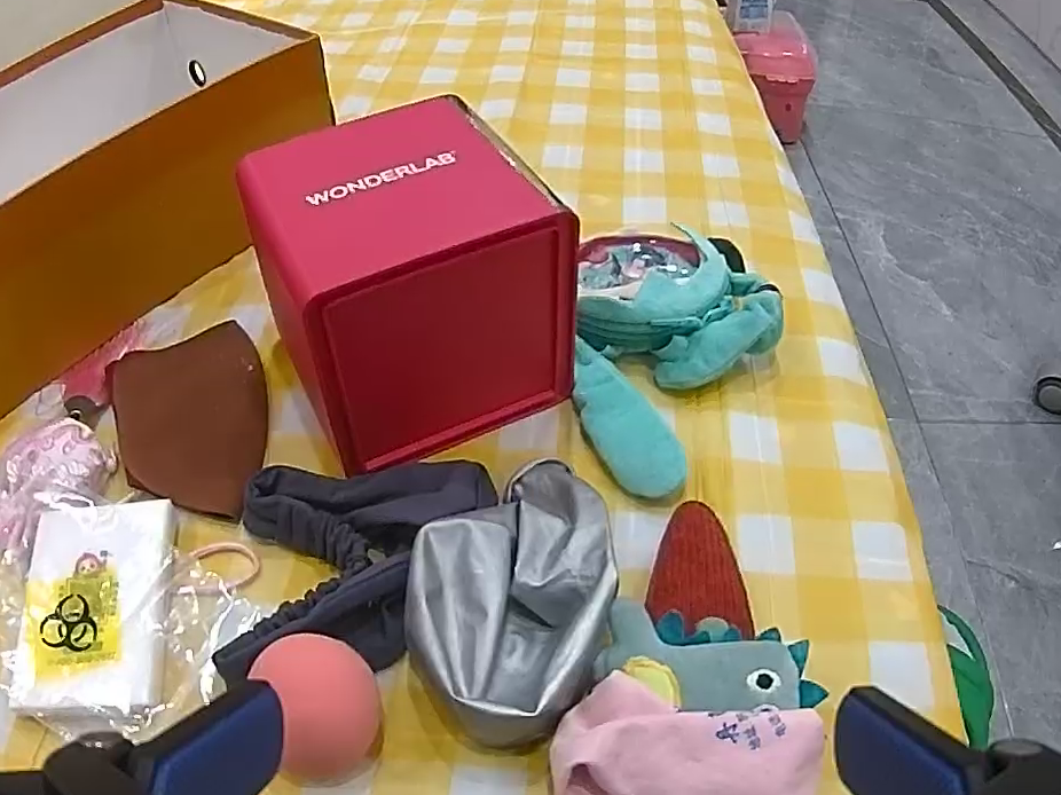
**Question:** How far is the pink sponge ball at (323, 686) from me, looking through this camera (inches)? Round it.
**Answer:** It's about 11 in away.

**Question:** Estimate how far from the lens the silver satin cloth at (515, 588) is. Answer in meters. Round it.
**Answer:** About 0.32 m from the camera.

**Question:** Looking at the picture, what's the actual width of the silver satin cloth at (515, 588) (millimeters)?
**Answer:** The silver satin cloth at (515, 588): about 83 mm.

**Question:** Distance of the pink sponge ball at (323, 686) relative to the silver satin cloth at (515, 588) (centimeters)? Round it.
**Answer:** About 8 cm, straight-line.

